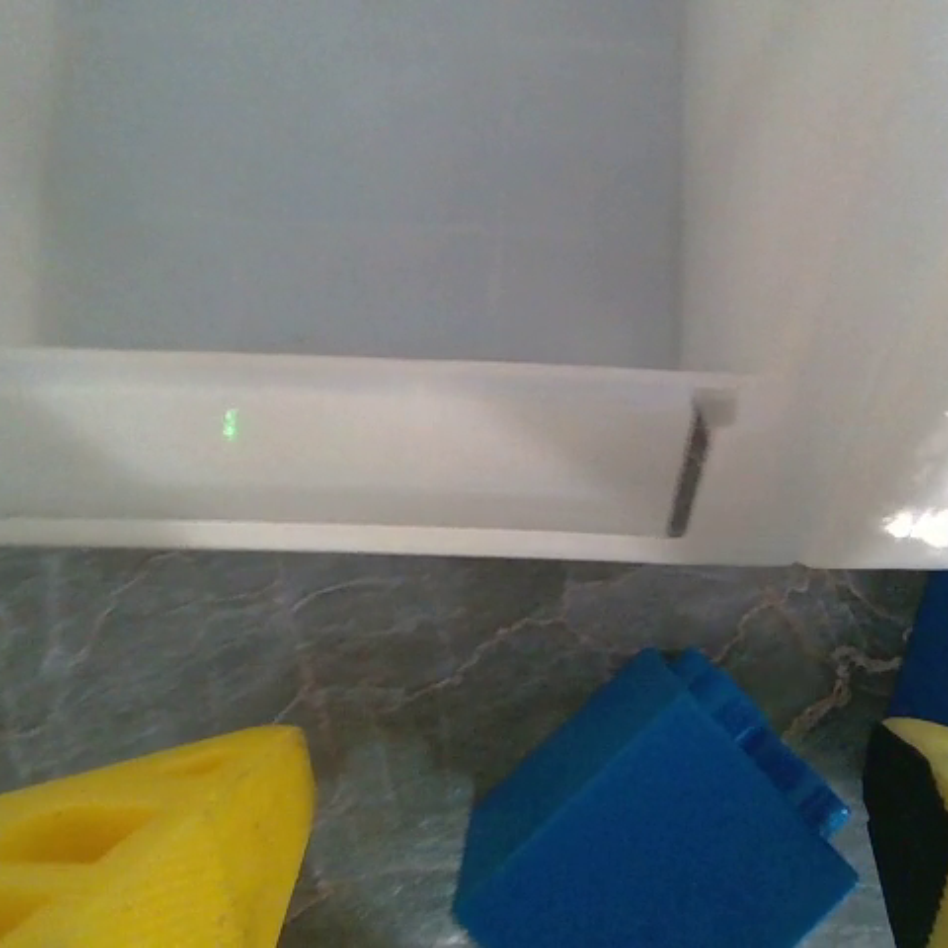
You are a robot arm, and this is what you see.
what in-plane offset gets the end effector aligned with the blue lego near <664, 824> in the wrist cam view
I need it in centimetres. Leave out the unit. Use signs: + is right and down.
Answer:
(1.0, 0.4)
The blue lego near <664, 824> — depth? I need it in centimetres. Leave out the unit.
Answer:
9.0
